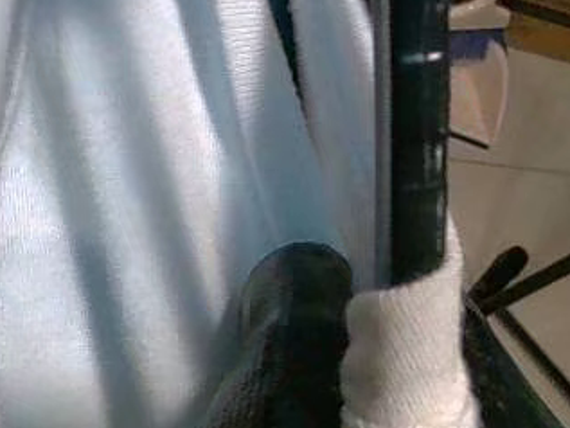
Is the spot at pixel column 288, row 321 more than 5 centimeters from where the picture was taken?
yes
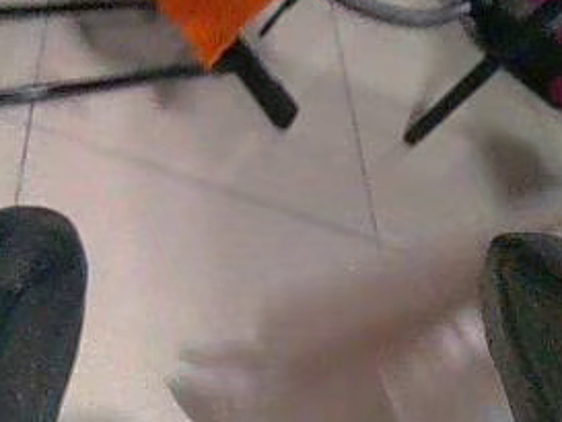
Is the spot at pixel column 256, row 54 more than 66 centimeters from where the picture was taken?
yes
